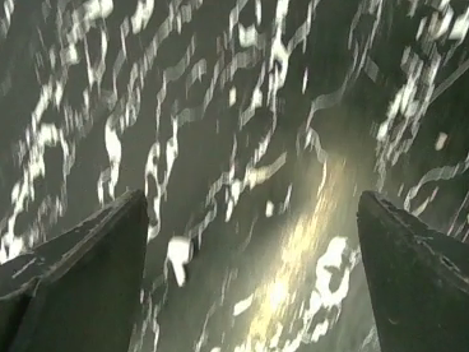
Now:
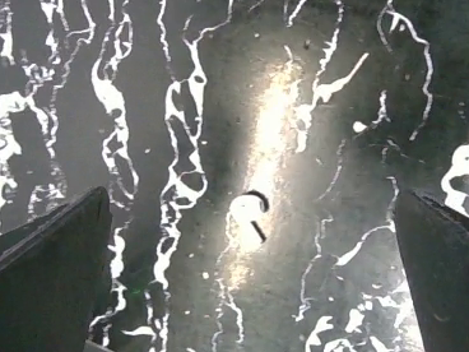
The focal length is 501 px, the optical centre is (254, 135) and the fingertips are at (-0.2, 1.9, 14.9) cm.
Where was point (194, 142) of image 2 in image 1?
[159, 193]
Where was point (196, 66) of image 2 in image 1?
[174, 137]
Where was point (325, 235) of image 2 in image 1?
[229, 286]
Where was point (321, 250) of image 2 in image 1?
[224, 298]
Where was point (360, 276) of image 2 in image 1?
[246, 326]
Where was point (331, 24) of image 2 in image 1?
[267, 131]
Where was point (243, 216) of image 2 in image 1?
[177, 257]
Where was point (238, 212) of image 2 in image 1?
[175, 253]
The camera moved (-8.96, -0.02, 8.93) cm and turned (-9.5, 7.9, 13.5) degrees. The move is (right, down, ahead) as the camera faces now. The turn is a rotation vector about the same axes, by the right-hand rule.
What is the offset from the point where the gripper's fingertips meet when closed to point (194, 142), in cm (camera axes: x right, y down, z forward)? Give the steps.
Same point in image 1: (159, 193)
Lens distortion: small
Corrected for the turn = (159, 193) rotated by (9.5, -7.9, -13.5) degrees = (94, 140)
Parallax in x = 94 - 194 = -100 px
Pixels from centre = 94 - 254 = -160 px
Depth = (focal length * move right - pixels from centre * move ahead) / parallax = (501 * (-8.96) - (-160) * 8.93) / (-100) = (-4488.96 - (-1428.8)) / (-100) = -3060.16 / (-100) = 30.6 cm
Right of the camera = (x - centre x) * depth / focal length = (194 - 254) * 30.6 / 501 = -3.7 cm
Down from the camera = (y - centre y) * depth / focal length = (142 - 135) * 30.6 / 501 = 0.4 cm
From the fingertips = (right, down, depth) - fingertips = (-3.7, 0.4, 30.6) - (-0.2, 1.9, 14.9) = (-3.5, -1.5, 15.7) cm
Between the fingers? no
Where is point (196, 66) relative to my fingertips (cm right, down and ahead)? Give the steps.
Same point in image 1: (174, 137)
Lens distortion: small
Corrected for the turn = (174, 137) rotated by (9.5, -7.9, -13.5) degrees = (93, 81)
Parallax in x = 93 - 196 = -103 px
Pixels from centre = 93 - 254 = -161 px
Depth = (focal length * move right - pixels from centre * move ahead) / parallax = (501 * (-8.96) - (-161) * 8.93) / (-103) = (-4488.96 - (-1437.73)) / (-103) = -3051.23 / (-103) = 29.6 cm
Right of the camera = (x - centre x) * depth / focal length = (196 - 254) * 29.6 / 501 = -3.4 cm
Down from the camera = (y - centre y) * depth / focal length = (66 - 135) * 29.6 / 501 = -4.1 cm
From the fingertips = (right, down, depth) - fingertips = (-3.4, -4.1, 29.6) - (-0.2, 1.9, 14.9) = (-3.2, -6.0, 14.7) cm
Between the fingers? no
